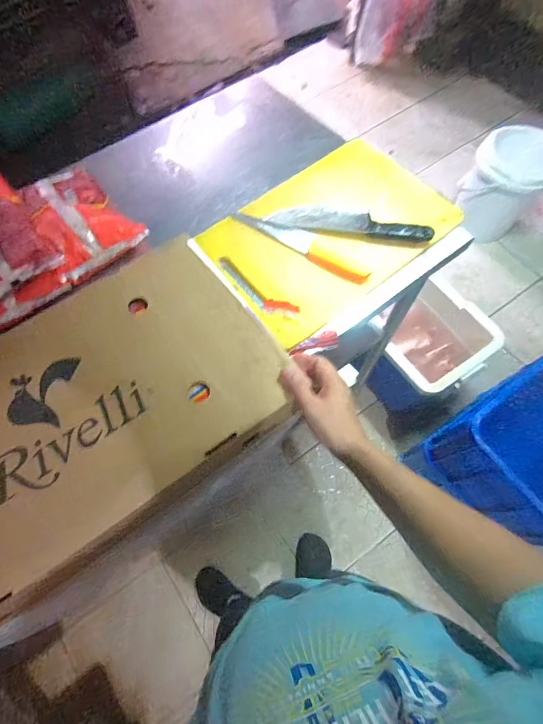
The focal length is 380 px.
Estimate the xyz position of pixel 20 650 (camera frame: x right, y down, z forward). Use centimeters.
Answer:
(-77.0, 88.4, 108.1)

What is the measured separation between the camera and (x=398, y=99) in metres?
2.36

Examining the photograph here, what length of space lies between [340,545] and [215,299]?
3.910ft

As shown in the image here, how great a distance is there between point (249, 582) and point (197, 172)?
51.18 inches

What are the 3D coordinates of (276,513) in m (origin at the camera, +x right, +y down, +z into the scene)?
(0.013, 0.575, 1.410)

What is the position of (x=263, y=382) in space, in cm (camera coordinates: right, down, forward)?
(-1.2, 2.8, 49.4)

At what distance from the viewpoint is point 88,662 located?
3.911 ft

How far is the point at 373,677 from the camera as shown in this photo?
0.27 meters

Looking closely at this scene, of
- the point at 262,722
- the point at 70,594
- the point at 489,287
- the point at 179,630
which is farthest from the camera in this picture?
the point at 489,287

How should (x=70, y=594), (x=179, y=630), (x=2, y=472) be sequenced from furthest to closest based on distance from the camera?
(x=179, y=630) > (x=70, y=594) > (x=2, y=472)

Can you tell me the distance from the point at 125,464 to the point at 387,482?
1.018 feet

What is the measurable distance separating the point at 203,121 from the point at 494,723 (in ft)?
3.75

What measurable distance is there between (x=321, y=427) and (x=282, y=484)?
106.3 centimetres

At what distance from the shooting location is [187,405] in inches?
19.13

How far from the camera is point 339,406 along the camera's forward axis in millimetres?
468

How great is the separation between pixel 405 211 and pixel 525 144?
1259mm

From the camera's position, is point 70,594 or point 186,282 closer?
point 186,282

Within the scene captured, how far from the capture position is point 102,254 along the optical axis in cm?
68.9

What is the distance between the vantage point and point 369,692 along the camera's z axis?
0.854ft

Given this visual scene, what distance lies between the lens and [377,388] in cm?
155.6

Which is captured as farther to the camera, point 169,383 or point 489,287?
point 489,287

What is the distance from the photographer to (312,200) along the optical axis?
0.77 metres

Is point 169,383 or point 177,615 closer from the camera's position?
point 169,383
